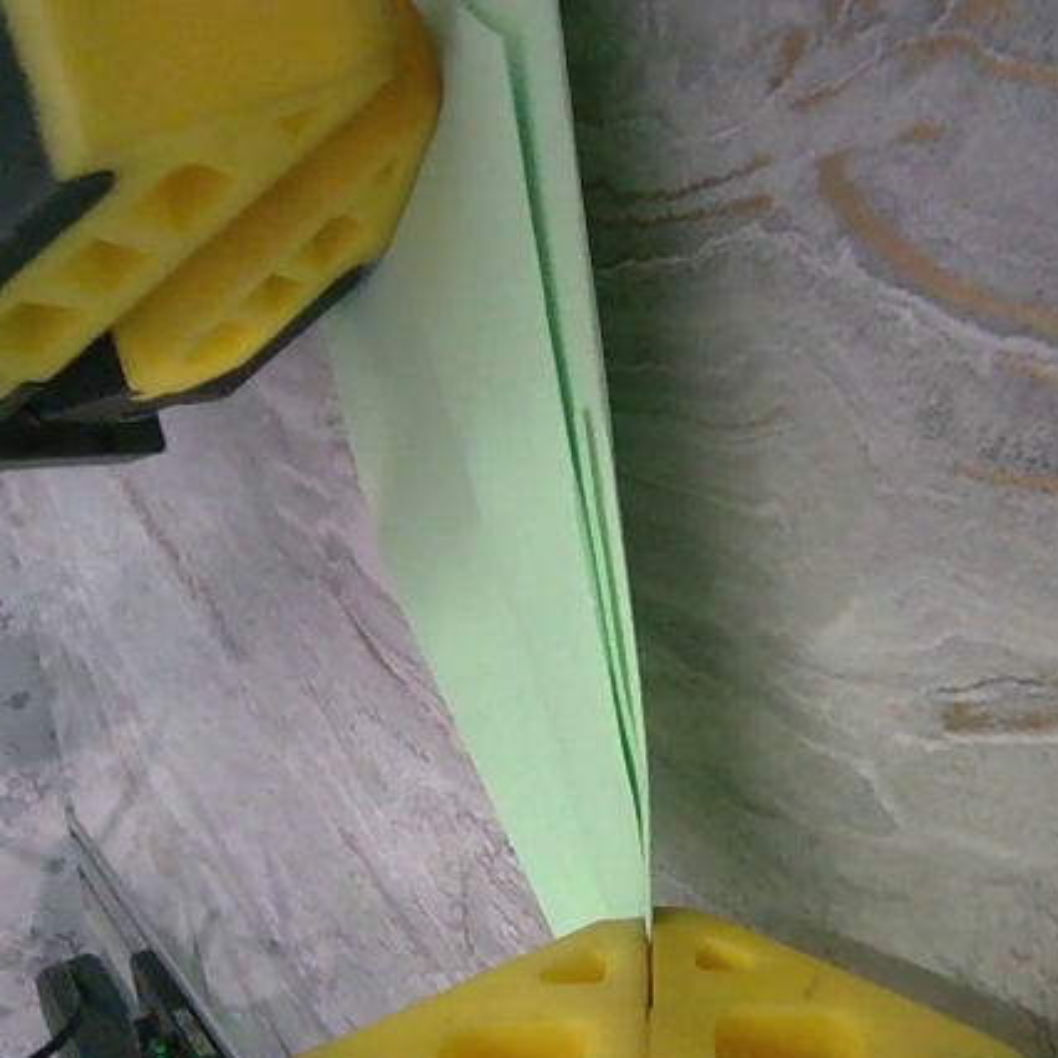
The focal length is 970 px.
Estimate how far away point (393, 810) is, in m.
0.194
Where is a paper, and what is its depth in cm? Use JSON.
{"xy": [468, 358], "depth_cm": 12.7}
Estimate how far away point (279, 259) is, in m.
0.122
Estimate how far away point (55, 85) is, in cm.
8.2
